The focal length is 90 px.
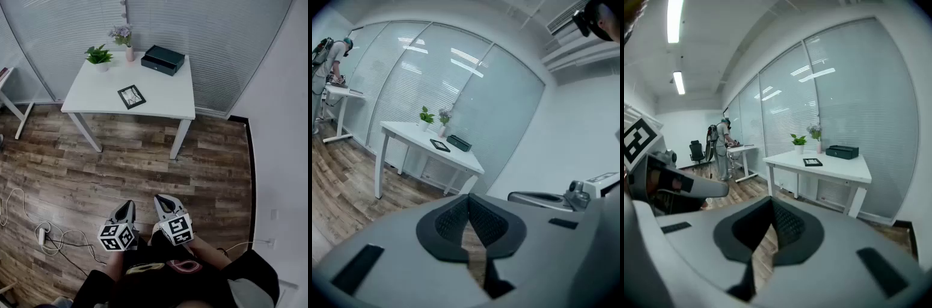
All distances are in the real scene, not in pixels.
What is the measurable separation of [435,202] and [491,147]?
1215mm

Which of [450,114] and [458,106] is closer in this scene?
[450,114]

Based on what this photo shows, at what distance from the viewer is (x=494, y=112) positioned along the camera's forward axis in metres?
1.094

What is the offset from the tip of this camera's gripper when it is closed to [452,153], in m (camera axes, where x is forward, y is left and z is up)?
(0.546, 0.105, 0.054)

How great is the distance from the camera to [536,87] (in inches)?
39.85

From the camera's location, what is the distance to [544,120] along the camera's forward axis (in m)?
0.964

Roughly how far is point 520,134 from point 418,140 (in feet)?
4.359

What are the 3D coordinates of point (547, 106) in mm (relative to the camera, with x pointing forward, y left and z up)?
(964, -1199, 697)

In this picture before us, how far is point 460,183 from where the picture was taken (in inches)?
51.69

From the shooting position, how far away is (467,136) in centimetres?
115.6

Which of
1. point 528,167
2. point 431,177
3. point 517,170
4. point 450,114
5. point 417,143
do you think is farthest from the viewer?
point 431,177

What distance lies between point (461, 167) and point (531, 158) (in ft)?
3.096

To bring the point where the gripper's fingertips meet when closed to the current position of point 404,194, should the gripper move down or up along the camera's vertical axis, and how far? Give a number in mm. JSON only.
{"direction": "down", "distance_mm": 424}

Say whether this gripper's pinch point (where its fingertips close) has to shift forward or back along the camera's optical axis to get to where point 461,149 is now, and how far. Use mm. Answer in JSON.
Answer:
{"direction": "forward", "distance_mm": 789}

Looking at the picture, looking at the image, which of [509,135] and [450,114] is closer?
[450,114]

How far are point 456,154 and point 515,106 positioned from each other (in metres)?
1.107

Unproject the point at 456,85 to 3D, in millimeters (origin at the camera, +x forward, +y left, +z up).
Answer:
(951, 126, 846)

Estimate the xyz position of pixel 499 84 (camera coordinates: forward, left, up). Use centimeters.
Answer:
(98.6, -44.9, 92.9)

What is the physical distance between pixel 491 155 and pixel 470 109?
69.5 centimetres

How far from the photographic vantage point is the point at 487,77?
0.949 m

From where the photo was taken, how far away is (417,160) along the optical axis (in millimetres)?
1153

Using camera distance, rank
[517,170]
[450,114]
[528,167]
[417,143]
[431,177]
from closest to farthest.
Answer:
[417,143]
[450,114]
[528,167]
[517,170]
[431,177]

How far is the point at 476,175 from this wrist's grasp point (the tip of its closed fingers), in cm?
56.2

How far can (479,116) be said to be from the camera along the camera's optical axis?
1.096 m

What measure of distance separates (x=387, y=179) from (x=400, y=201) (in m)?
0.352

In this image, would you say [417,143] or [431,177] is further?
[431,177]

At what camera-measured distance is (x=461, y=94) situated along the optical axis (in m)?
0.996
